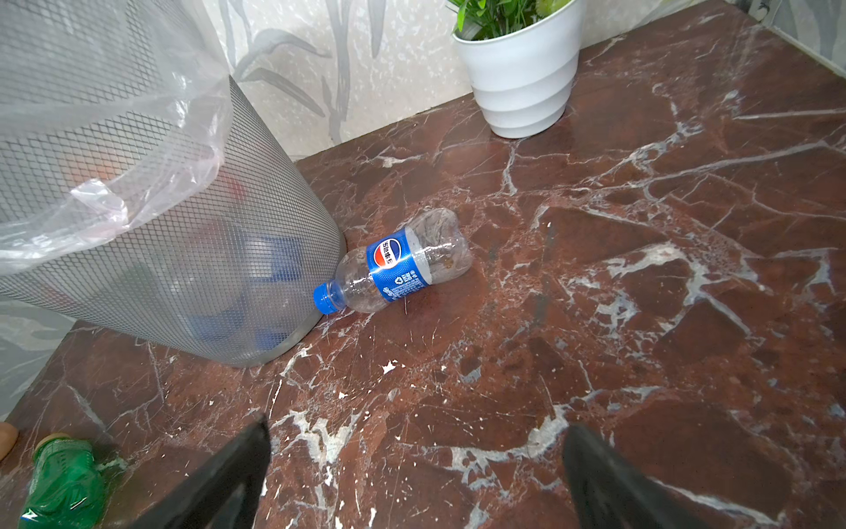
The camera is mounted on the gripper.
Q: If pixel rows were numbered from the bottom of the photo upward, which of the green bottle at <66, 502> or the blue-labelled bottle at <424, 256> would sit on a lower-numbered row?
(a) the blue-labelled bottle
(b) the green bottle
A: (b)
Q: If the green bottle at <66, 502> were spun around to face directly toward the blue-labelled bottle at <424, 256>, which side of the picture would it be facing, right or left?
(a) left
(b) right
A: (b)
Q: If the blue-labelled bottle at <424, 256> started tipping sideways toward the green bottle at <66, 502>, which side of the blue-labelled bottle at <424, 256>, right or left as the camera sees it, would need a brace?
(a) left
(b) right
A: (a)
